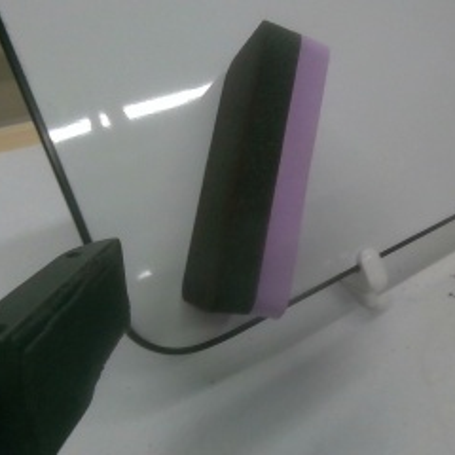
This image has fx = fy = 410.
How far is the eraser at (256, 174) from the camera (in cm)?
14.9
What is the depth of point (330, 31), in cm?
21.5
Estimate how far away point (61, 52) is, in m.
0.162
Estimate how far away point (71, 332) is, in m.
0.069
